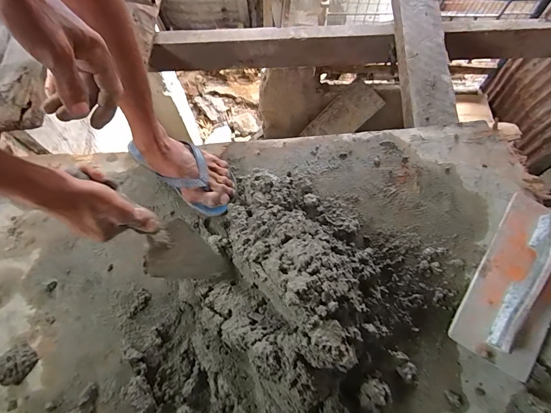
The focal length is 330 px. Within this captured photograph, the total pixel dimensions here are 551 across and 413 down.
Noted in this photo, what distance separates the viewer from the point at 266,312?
491mm

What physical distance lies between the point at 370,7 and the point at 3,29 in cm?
175.7

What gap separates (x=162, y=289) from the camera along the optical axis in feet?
1.83

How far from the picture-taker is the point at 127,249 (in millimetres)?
575

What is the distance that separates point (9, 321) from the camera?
54.9 centimetres

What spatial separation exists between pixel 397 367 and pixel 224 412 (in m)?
0.28

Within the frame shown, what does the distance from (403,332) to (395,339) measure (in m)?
0.02

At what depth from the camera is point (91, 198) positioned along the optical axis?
13.32 inches

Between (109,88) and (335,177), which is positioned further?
(335,177)

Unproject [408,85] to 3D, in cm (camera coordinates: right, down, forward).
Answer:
(31.7, -28.7, 77.1)

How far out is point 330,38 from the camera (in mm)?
851

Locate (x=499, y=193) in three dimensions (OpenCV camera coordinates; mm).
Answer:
(406, -24, 580)

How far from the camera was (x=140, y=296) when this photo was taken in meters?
0.55

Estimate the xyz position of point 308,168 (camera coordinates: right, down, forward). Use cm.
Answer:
(6.5, -7.3, 62.5)

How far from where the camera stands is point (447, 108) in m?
0.72

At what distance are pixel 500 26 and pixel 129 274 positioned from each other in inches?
43.39

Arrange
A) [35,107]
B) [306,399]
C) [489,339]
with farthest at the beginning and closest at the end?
[35,107] → [489,339] → [306,399]

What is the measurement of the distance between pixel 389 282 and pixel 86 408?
0.51 m

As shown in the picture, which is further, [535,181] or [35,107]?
[35,107]

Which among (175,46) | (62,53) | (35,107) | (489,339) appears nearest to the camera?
(62,53)

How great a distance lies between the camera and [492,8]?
2.05 meters

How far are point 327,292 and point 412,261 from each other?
0.21 m

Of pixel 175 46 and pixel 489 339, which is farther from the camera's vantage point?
pixel 175 46
